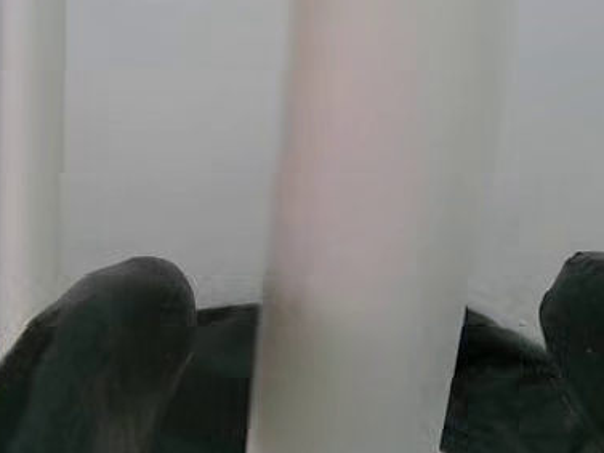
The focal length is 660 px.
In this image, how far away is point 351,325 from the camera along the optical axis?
0.10 m

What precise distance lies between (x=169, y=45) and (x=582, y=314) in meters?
0.51

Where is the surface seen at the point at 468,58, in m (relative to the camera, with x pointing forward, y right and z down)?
(0.092, 0.024, -0.024)

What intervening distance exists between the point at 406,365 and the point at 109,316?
44 millimetres

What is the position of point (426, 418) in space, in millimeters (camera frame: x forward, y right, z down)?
(101, 20, 31)

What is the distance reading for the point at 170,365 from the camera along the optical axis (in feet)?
0.30

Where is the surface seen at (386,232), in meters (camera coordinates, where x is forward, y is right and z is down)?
(0.094, 0.012, 0.001)

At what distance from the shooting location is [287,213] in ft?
0.33

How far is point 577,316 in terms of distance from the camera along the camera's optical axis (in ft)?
0.31

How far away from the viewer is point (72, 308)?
0.08m

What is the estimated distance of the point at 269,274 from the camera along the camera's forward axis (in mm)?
105

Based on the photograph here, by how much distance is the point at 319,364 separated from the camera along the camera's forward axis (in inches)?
3.84

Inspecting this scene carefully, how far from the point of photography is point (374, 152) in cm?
9.2

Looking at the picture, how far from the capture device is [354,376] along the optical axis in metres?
0.10

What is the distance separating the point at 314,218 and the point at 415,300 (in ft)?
0.06
